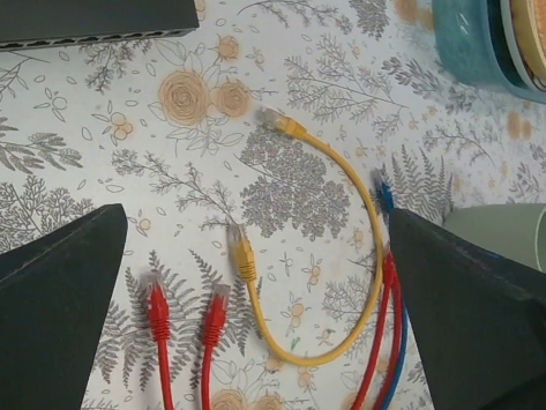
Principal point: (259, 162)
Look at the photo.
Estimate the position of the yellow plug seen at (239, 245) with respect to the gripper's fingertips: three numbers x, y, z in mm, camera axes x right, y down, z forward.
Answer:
(-14, 43, 184)
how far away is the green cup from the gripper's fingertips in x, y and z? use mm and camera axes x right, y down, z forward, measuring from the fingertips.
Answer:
(253, 49, 271)
